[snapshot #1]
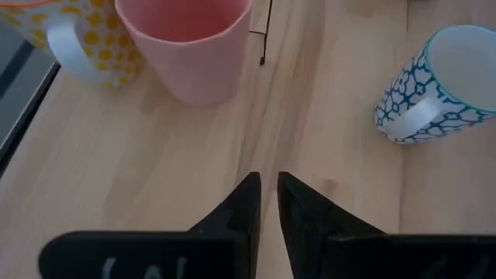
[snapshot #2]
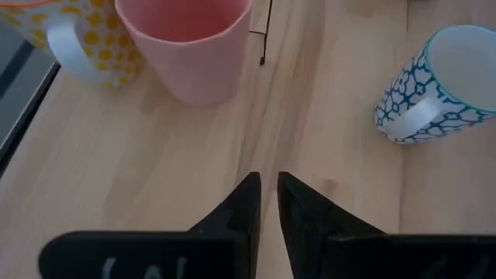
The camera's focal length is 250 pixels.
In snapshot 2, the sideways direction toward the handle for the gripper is right.
